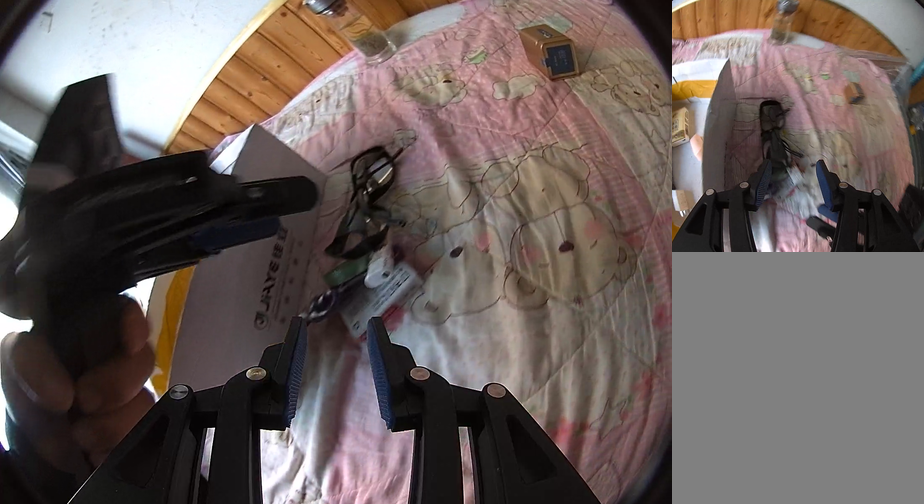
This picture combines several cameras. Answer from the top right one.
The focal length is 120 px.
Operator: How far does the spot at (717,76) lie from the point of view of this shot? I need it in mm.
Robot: 150 mm.
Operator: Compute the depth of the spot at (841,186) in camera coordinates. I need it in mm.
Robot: 74 mm.
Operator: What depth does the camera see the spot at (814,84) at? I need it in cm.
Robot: 32 cm.
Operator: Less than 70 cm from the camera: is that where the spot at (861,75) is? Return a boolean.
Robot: True
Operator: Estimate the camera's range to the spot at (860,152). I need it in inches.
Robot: 11 in.
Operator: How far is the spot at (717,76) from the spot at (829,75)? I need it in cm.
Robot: 33 cm.
